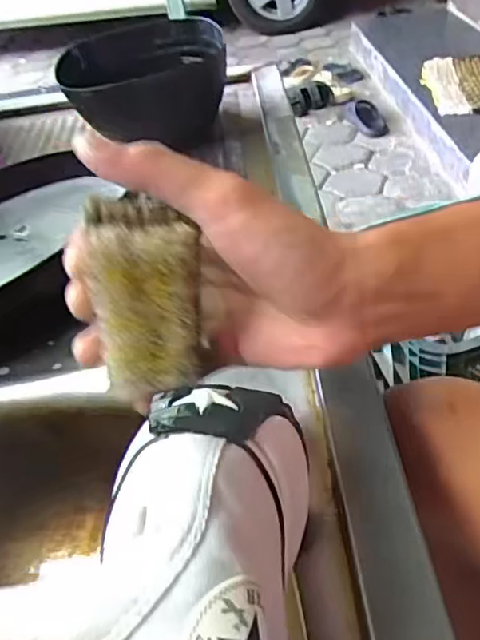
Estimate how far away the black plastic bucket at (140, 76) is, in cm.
57.5
